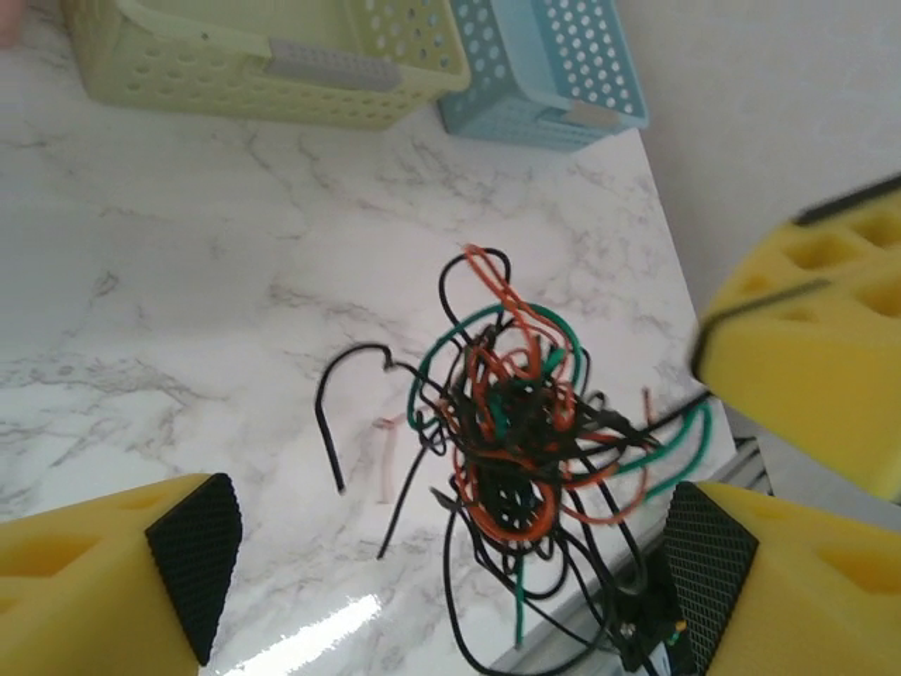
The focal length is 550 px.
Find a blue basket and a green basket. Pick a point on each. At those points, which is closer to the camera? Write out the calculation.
Blue basket: at (555, 80), depth ≈ 58.2 cm
Green basket: at (317, 62), depth ≈ 26.6 cm
Depths: 26.6 < 58.2
Closer: green basket
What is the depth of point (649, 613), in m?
0.47
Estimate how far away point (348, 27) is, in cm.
39.9
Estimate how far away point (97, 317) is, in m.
0.25
